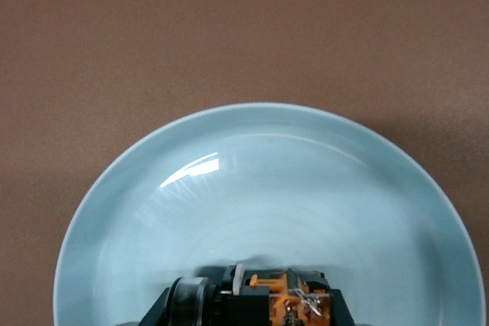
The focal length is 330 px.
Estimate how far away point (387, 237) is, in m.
0.145
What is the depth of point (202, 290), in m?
0.132
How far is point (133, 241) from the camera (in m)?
0.150
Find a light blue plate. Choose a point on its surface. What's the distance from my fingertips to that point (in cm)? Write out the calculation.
Where the fingertips would meet: at (252, 314), depth ≈ 16.4 cm
Light blue plate: at (273, 186), depth ≈ 14.6 cm
Ahead = object depth - fingertip depth = 14.6 - 16.4 = -1.8 cm
Right of the fingertips ≈ 1.0 cm
Down from the fingertips ≈ -6.4 cm
Total distance = √(ahead² + right² + down²) = √((-1.8)² + 1.0² + (-6.4)²) = 6.7 cm
